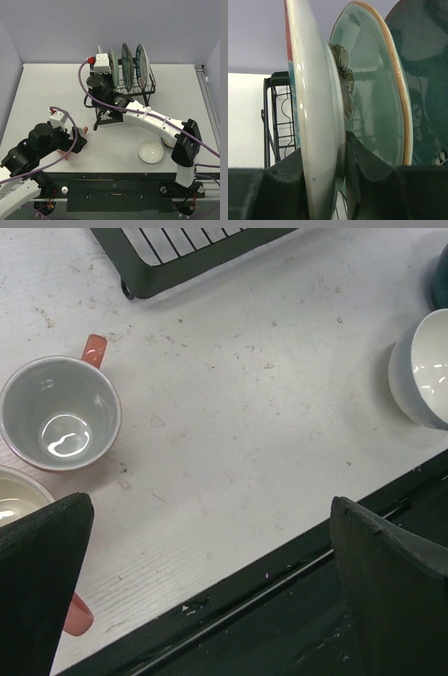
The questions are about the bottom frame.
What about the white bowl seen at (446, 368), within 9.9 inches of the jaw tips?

no

